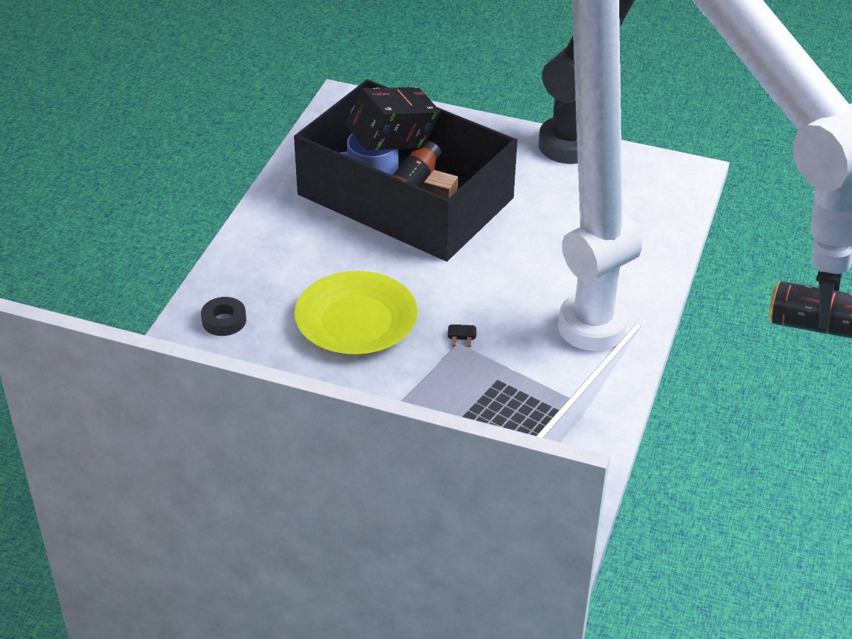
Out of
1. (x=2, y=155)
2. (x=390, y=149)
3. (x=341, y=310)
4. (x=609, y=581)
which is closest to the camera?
(x=341, y=310)

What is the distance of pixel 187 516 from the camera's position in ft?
6.27

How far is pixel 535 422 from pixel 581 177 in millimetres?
346

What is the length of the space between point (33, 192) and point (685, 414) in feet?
5.91

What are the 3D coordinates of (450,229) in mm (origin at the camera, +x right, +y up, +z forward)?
(38, 140, 2301)

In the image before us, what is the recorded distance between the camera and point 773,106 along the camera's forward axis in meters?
4.22

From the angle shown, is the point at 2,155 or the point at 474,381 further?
the point at 2,155

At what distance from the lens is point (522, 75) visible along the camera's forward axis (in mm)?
4321

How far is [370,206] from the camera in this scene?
2.37 m

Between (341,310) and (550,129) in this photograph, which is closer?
(341,310)

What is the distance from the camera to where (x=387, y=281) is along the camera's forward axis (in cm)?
227.4

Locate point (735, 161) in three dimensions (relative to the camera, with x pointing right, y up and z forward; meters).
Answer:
(0.845, 0.431, 4.024)

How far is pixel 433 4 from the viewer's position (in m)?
4.61

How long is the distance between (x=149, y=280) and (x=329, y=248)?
138.3 cm

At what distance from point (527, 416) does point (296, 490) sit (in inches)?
16.43

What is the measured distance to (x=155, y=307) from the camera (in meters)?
3.57

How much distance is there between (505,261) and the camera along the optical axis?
234.0cm
